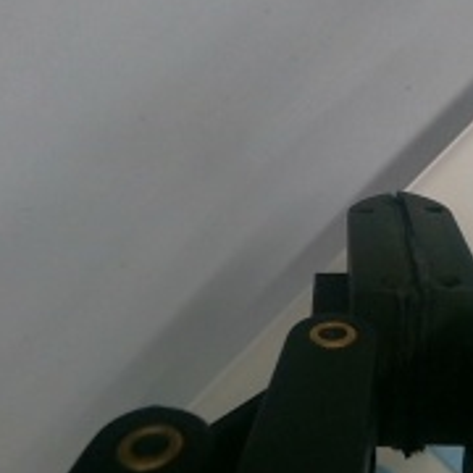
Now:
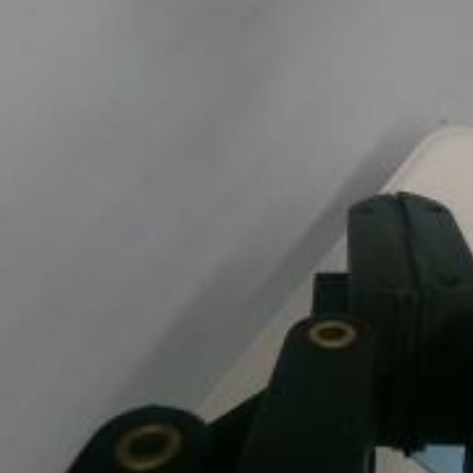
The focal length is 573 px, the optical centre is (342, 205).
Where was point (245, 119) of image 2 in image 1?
[385, 15]
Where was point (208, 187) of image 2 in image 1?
[350, 71]
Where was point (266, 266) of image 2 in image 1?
[402, 143]
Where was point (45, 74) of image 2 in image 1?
out of view
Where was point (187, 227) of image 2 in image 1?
[330, 103]
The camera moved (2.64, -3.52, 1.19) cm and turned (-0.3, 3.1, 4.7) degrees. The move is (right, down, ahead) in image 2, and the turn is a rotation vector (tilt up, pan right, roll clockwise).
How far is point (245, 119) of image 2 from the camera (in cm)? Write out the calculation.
Same point in image 1: (385, 15)
Lens distortion: small
Corrected for the turn = (385, 15) rotated by (0.3, -3.1, -4.7) degrees = (338, 10)
Disparity in y = 10 - 119 = -109 px
Pixels from centre = 10 - 205 = -195 px
Depth = (focal length * move down - pixels from centre * move ahead) / disparity = (573 * (-3.52) - (-195) * 1.19) / (-109) = (-2016.96 - (-232.05)) / (-109) = -1784.91 / (-109) = 16.4 cm
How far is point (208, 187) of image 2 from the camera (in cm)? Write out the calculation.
Same point in image 1: (350, 71)
Lens distortion: small
Corrected for the turn = (350, 71) rotated by (0.3, -3.1, -4.7) degrees = (308, 69)
Disparity in y = 69 - 187 = -118 px
Pixels from centre = 69 - 205 = -136 px
Depth = (focal length * move down - pixels from centre * move ahead) / disparity = (573 * (-3.52) - (-136) * 1.19) / (-118) = (-2016.96 - (-161.84)) / (-118) = -1855.12 / (-118) = 15.7 cm
